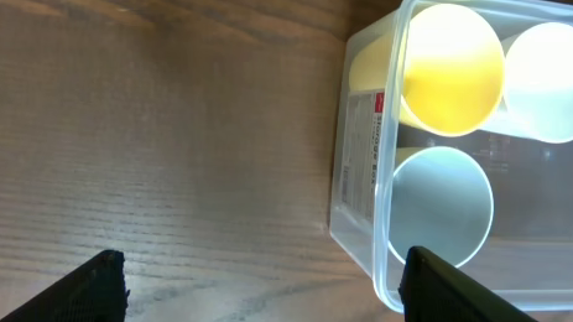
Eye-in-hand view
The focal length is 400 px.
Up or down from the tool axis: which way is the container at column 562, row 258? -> Down
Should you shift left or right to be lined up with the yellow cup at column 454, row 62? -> Right
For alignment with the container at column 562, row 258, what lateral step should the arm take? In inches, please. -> 10.9 in to the right
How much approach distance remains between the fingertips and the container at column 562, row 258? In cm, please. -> 20.8 cm
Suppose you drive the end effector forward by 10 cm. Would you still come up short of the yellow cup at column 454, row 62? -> Yep
